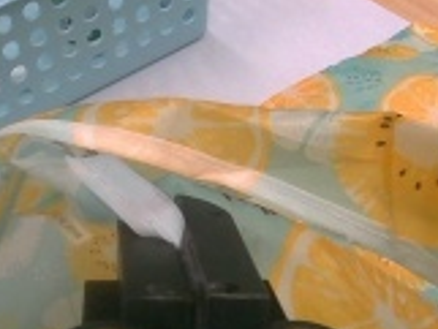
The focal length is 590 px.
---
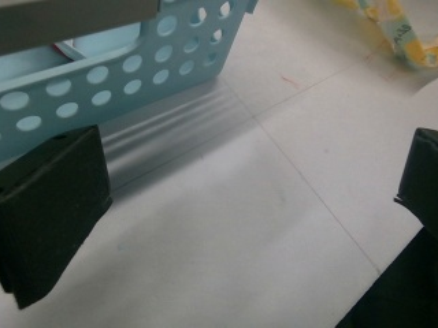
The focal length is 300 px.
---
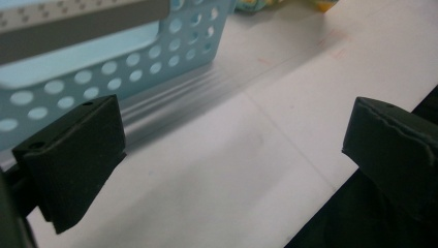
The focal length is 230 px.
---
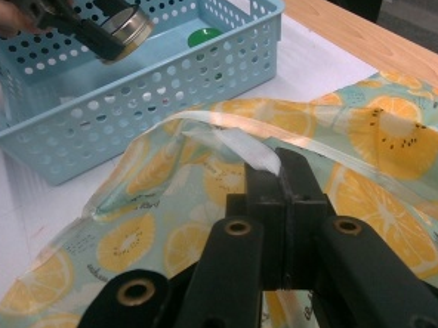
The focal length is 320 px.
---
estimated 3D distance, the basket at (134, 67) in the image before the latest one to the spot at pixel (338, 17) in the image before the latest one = 25.4 centimeters.
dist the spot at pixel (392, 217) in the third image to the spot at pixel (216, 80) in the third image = 16.0 centimeters.
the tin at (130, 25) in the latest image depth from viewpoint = 31.2 centimeters.
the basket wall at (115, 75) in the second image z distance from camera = 12.8 centimeters.
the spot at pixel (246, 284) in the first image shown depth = 8.4 centimeters.
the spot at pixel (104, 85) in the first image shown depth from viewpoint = 33.6 centimeters.
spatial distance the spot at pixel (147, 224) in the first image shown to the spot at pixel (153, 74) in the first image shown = 24.6 centimeters.
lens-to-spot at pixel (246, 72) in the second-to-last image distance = 20.2 centimeters.
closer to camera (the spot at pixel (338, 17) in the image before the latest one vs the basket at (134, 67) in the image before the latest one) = The basket at (134, 67) in the image before the latest one.
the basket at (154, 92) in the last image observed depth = 29.8 centimeters.
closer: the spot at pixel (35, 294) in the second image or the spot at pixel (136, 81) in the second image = The spot at pixel (35, 294) in the second image.
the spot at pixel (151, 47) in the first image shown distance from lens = 33.7 centimeters.
